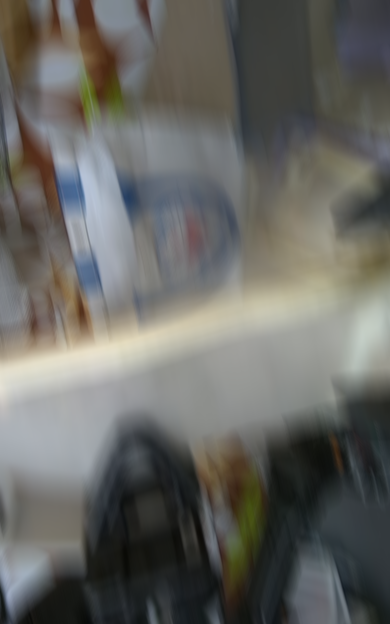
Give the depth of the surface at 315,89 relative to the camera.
32 centimeters
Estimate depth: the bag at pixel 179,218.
37 centimeters
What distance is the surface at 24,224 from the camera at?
72 centimeters
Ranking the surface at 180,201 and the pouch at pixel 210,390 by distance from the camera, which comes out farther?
The surface at 180,201
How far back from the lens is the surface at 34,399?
11 centimeters
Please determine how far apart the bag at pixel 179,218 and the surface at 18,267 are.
52 centimeters
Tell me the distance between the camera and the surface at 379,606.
54 centimeters
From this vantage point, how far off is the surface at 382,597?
52 centimeters
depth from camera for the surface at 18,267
69 centimeters
